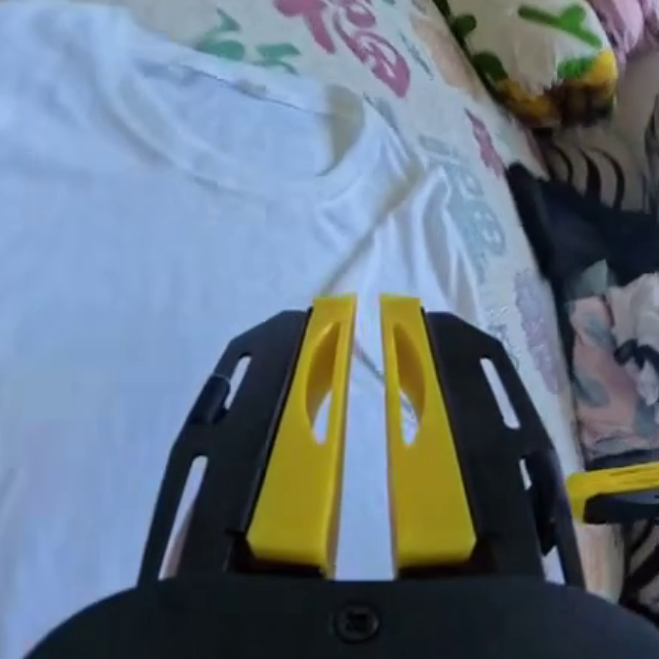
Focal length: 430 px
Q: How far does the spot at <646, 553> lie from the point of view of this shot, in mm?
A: 502 millimetres
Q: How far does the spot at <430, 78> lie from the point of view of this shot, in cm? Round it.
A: 49 centimetres
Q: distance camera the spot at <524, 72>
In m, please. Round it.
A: 0.63 metres
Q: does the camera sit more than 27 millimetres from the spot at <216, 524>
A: yep
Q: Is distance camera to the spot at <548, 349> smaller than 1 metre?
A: yep
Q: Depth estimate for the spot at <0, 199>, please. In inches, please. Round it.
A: 6 inches
